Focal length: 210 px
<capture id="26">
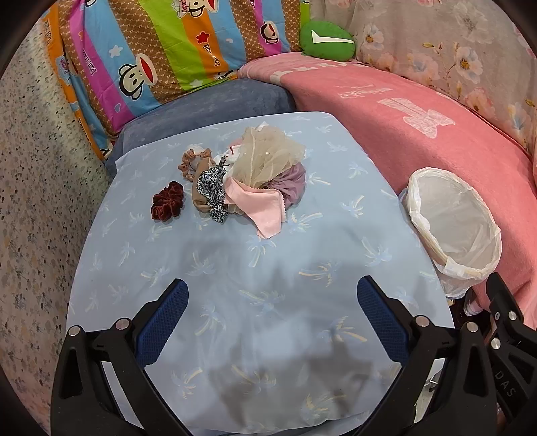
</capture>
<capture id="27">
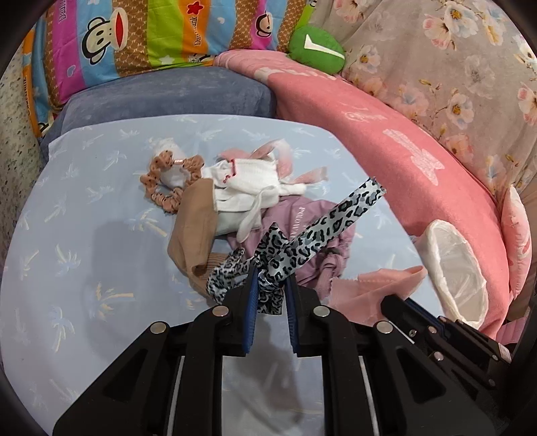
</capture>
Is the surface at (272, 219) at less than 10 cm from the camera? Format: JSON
{"answer": false}

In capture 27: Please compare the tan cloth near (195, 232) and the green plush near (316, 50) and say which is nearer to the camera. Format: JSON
{"answer": "tan cloth"}

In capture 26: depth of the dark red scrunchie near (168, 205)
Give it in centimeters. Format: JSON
{"answer_cm": 33}

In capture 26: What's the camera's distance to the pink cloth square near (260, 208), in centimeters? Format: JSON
{"answer_cm": 30}

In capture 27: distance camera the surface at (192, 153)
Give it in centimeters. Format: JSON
{"answer_cm": 29}

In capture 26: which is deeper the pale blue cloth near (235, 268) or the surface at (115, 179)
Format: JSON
{"answer": "surface at (115, 179)"}

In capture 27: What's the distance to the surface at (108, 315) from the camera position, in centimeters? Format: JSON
{"answer_cm": 13}

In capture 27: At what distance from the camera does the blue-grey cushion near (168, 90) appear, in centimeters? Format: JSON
{"answer_cm": 46}

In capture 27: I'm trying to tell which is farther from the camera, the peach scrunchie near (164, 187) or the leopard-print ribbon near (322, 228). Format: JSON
{"answer": "peach scrunchie"}

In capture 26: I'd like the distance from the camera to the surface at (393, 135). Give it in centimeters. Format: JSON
{"answer_cm": 44}

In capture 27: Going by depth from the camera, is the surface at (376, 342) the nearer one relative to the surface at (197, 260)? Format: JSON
{"answer": true}

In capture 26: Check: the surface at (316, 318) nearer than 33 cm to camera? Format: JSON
{"answer": true}

